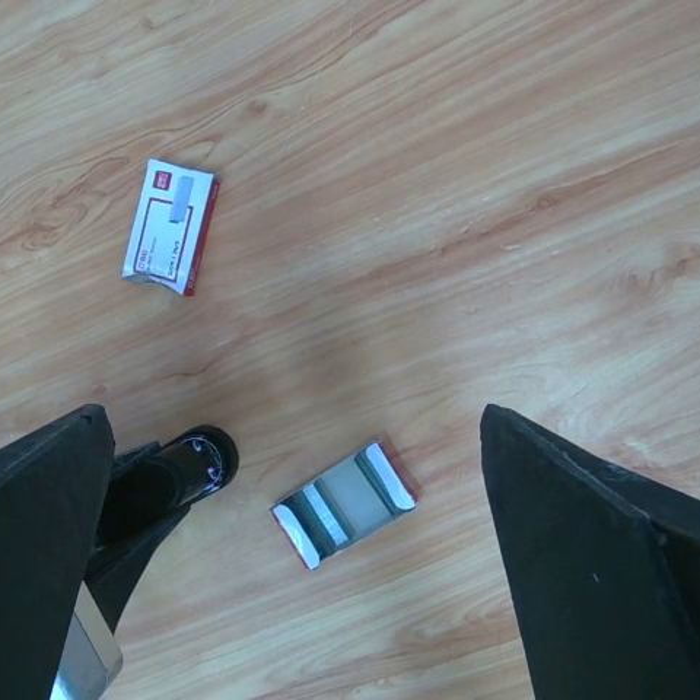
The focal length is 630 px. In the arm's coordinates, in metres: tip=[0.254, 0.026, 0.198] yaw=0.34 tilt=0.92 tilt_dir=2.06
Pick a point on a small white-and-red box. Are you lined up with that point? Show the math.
Small white-and-red box: at (180, 188)
Where the gripper would land if lowered straight down: (360, 389)
Offset right in the picture ~ -0.094 m
Offset up in the picture ~ 0.109 m
Picture right, in the arm's axes = (cos(yaw), sin(yaw)) = (cos(0.34), sin(0.34)) = (0.943, 0.333)
Picture up, in the arm's axes = (-sin(yaw), cos(yaw)) = (-0.333, 0.943)
Move = offset right * picture right + offset up * picture up = -0.094 * (0.943, 0.333) + 0.109 * (-0.333, 0.943) = (-0.125, 0.071) m
New position = tip + move = (0.254, 0.026) + (-0.125, 0.071) = (0.129, 0.097) m
Length of the move = sqrt((-0.125)**2 + 0.071**2) = 0.144 m
Lined up (within 0.02 m)? 0.144 >= 0.02, so no
